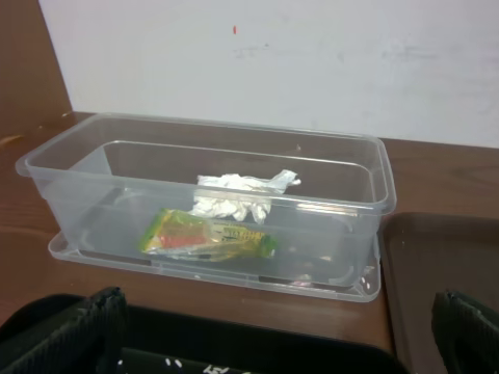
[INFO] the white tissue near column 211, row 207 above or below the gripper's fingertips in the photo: Above
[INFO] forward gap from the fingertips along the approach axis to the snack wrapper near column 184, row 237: 18.3 cm
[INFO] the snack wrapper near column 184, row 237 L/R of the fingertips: Left
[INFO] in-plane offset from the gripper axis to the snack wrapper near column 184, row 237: Left 8.5 cm, down 10.2 cm
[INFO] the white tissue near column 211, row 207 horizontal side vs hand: Left
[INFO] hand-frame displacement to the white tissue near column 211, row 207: Left 5.5 cm, down 6.2 cm, forward 16.7 cm
